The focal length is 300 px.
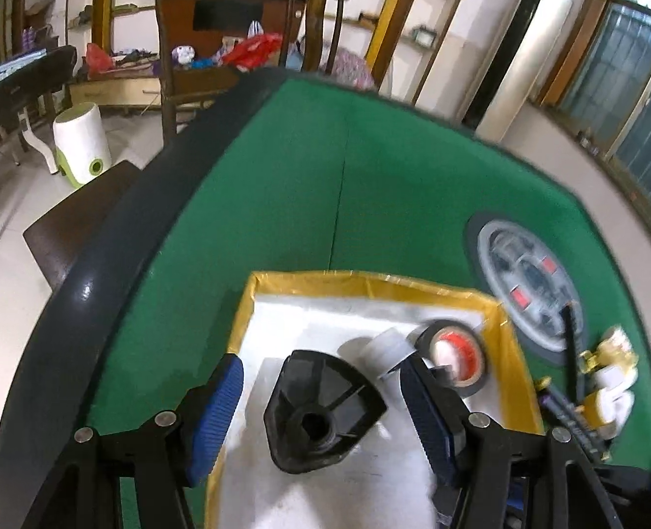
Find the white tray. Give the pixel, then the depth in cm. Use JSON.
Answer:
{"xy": [306, 519], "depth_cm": 11.5}

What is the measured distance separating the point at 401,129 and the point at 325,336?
40.7 centimetres

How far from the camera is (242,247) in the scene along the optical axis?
0.730ft

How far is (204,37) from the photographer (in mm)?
1530

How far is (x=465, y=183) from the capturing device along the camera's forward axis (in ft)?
1.305

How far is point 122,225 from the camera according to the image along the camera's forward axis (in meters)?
0.200

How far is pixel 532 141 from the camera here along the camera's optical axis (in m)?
1.482

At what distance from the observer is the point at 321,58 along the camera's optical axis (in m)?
1.291

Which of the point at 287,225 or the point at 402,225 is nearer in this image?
the point at 287,225

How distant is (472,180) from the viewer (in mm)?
414

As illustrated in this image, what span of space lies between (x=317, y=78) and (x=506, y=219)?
44.4 centimetres

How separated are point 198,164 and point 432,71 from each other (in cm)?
209.3

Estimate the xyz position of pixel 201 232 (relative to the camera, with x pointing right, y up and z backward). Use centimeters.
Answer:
(-9.6, 2.5, -22.0)

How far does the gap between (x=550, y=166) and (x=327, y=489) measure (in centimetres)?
192.4

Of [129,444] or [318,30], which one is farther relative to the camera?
[318,30]

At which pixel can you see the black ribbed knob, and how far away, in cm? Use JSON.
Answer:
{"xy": [323, 420], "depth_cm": 12.5}

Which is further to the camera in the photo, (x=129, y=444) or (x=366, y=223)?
(x=366, y=223)

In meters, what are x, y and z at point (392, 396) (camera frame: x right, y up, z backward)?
(0.039, -0.076, -0.160)

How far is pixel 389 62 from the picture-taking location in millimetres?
1650
